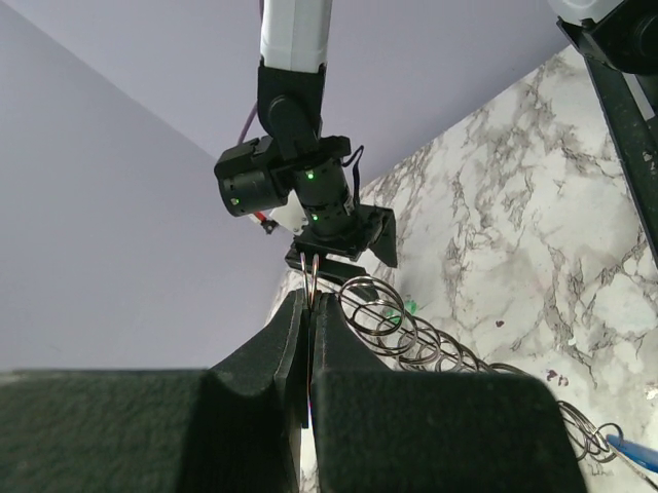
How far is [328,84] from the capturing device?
0.780 meters

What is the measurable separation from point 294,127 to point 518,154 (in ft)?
1.124

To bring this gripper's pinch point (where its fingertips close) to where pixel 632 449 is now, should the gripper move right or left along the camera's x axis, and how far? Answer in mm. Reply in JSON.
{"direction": "right", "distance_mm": 208}

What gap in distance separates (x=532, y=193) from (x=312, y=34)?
1.044ft

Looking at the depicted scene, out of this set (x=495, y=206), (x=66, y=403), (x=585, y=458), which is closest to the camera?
(x=66, y=403)

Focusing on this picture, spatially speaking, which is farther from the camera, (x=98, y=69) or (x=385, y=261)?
(x=98, y=69)

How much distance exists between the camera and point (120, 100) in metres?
0.874

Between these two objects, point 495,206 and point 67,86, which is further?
point 67,86

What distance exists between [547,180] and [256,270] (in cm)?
65.7

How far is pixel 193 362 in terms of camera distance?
77.6 centimetres

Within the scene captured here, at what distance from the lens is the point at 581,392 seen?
31.1 centimetres

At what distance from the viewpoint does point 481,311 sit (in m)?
0.436

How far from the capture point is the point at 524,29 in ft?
2.058

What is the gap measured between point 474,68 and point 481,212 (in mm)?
308

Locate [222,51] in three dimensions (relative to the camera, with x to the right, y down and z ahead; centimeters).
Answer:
(-21.4, -39.0, 78.0)

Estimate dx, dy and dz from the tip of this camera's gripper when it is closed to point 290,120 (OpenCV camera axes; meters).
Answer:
(-0.030, -0.134, 0.205)

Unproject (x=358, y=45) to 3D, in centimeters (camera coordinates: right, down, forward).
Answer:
(4.6, -36.5, 71.0)

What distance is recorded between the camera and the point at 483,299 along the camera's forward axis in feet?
1.458

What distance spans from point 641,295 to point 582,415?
0.354 feet

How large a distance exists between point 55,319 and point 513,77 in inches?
34.08

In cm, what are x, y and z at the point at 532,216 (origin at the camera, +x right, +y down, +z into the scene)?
(22.9, -4.1, 46.0)

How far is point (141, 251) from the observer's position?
2.580ft

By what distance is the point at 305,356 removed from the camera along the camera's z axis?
112 millimetres

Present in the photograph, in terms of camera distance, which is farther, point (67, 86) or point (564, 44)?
point (67, 86)

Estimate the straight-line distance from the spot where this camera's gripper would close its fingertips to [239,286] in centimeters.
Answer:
78.5

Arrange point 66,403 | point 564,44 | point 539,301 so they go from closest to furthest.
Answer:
point 66,403 < point 539,301 < point 564,44

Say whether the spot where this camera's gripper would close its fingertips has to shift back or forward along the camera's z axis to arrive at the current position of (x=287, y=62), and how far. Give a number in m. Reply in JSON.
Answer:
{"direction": "forward", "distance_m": 0.188}
